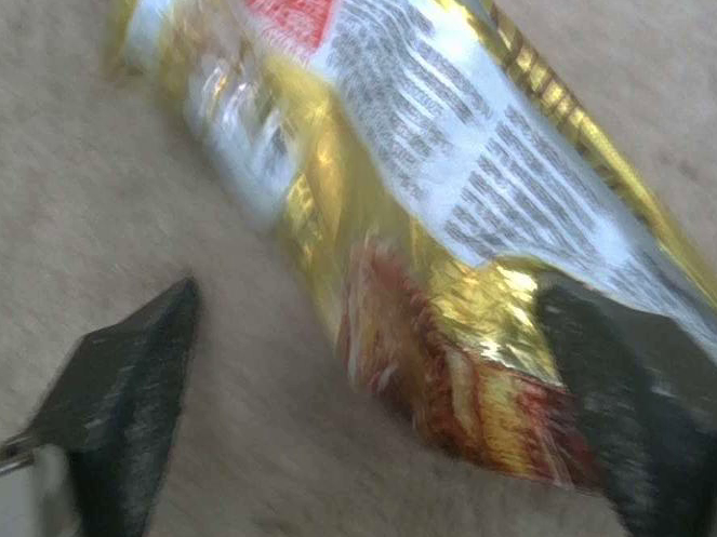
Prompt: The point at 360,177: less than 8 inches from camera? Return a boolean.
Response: True

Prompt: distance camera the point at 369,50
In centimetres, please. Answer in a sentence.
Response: In this image, the depth of the point at 369,50 is roughly 11.9 centimetres.

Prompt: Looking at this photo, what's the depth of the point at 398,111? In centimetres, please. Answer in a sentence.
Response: The distance from the camera to the point at 398,111 is 11.9 centimetres.

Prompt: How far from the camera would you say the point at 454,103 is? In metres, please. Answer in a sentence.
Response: Measured from the camera, the point at 454,103 is 0.118 metres away.

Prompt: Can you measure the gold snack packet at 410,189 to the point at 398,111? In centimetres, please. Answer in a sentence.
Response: The segment joining the gold snack packet at 410,189 and the point at 398,111 has a length of 1.3 centimetres.

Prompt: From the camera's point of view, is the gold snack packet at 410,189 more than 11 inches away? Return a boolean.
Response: False

